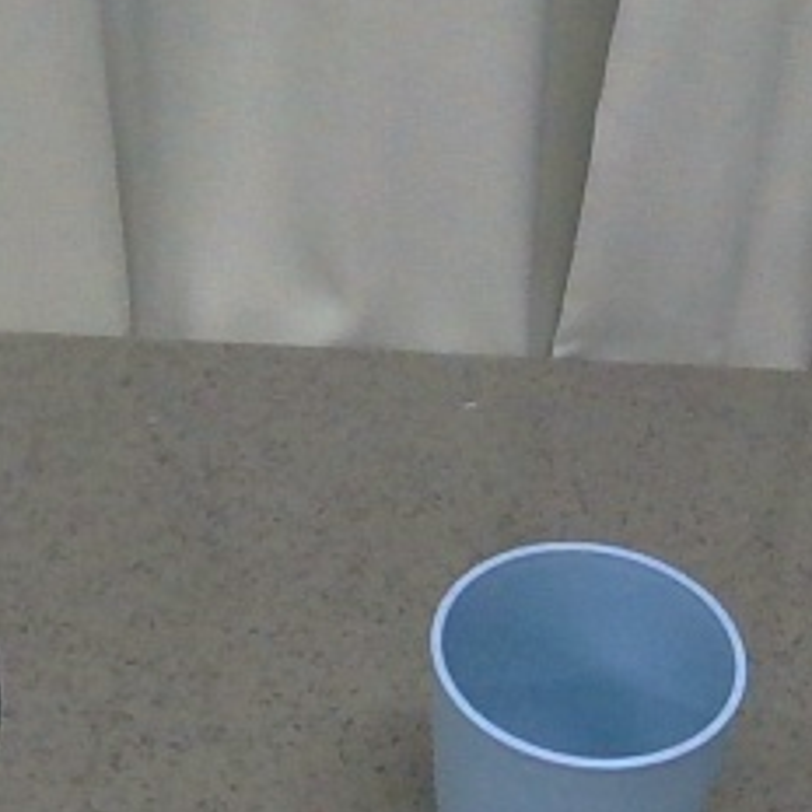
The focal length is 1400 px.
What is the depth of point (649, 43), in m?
0.57
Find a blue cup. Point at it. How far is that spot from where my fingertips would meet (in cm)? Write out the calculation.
Where the fingertips would meet: at (561, 700), depth: about 10.2 cm
Blue cup: at (586, 663), depth: about 39.9 cm
Forward = object depth - fingertip depth = 39.9 - 10.2 = 29.7 cm
Right of the fingertips: about 3.3 cm
Down from the fingertips: about 5.2 cm
Straight-line distance = sqrt(forward^2 + right^2 + down^2) = sqrt(29.7^2 + 3.3^2 + 5.2^2) = 30.3 cm
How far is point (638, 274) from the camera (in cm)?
64.0
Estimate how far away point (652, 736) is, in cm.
39.5
